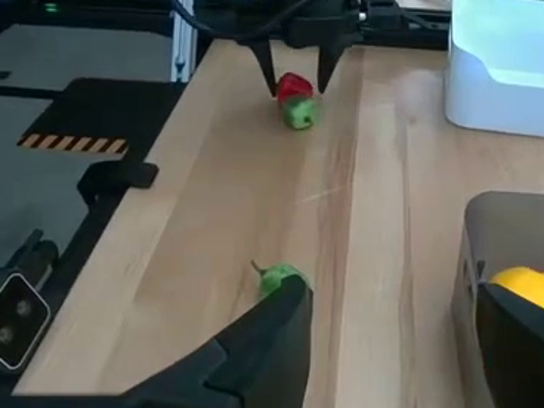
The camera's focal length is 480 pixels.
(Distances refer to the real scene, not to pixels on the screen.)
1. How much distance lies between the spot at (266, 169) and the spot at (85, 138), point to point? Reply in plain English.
Measured in 3D, the distance from the spot at (266, 169) to the spot at (85, 138) is 1.686 meters.
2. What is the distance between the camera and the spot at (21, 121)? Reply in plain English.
The z-distance from the camera to the spot at (21, 121) is 2.079 meters.
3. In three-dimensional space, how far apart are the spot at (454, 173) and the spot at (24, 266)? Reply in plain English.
In the real scene, the spot at (454, 173) and the spot at (24, 266) are separated by 0.330 meters, point to point.
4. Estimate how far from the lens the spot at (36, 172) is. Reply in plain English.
The camera sees the spot at (36, 172) at a depth of 1.834 meters.
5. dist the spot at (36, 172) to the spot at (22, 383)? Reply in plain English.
The 3D distance between the spot at (36, 172) and the spot at (22, 383) comes to 1.683 meters.
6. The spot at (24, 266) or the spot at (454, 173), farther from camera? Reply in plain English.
When the spot at (24, 266) and the spot at (454, 173) are compared by camera distance, the farther is the spot at (454, 173).
